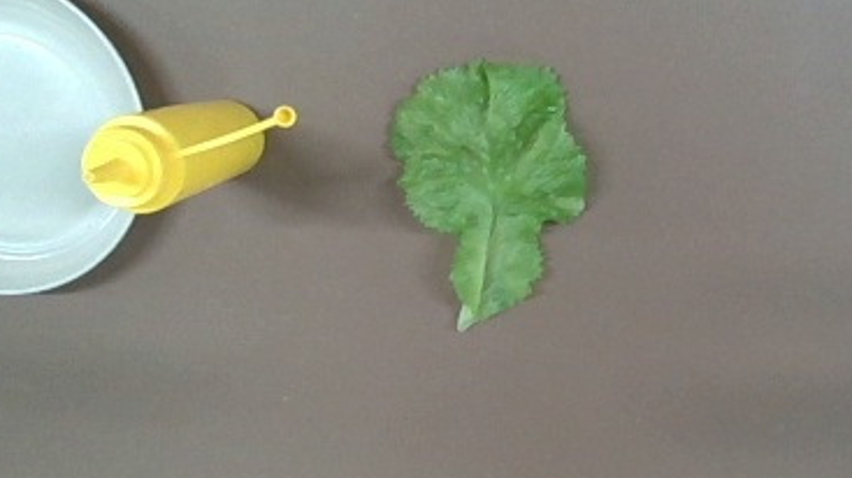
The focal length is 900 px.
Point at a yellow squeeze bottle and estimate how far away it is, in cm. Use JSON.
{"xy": [156, 158], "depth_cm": 41.4}
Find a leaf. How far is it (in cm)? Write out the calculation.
Pixel: (491, 158)
Opposite edges: (453, 68), (538, 276)
Span in the image = sqrt((538 - 453)^2 + (276 - 68)^2) = 225 px
Actual span ≈ 13.9 cm
Distance from the camera = focal length * actual span / span in the image = 900 * 13.9 / 225 = 55.6 cm
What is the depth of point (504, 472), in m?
0.614
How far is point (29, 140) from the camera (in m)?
0.559
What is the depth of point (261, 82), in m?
0.554
